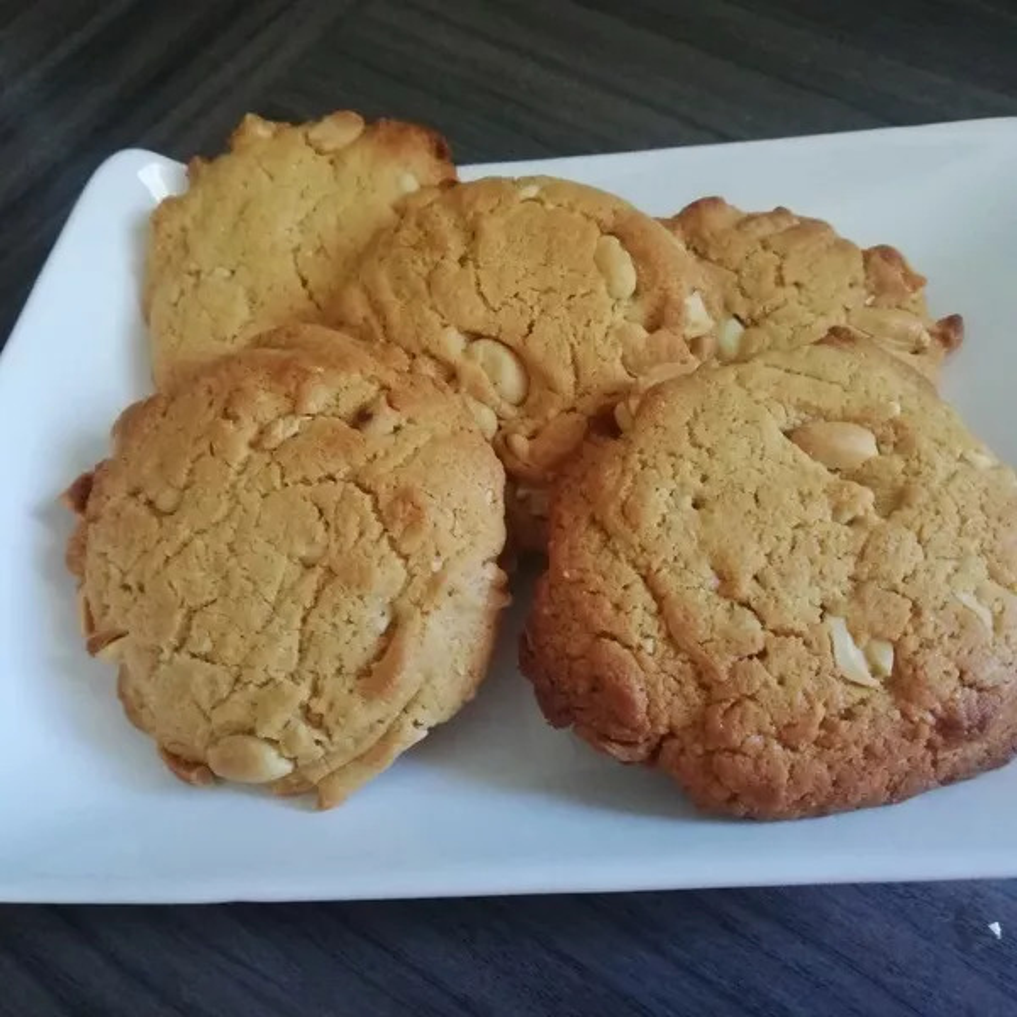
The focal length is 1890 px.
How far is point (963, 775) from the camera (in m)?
0.276
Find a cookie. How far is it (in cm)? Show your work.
Position in the image: (292, 563)
Opposite edges: (227, 777), (360, 346)
Apparent span = √((360 − 227)² + (777 − 346)²) = 451 px
Real span ≈ 7.0 cm
Depth = focal length × real span / apparent span = 1890 × 7.0 / 451 = 29.3 cm
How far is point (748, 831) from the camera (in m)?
0.277
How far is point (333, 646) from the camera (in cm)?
28.7
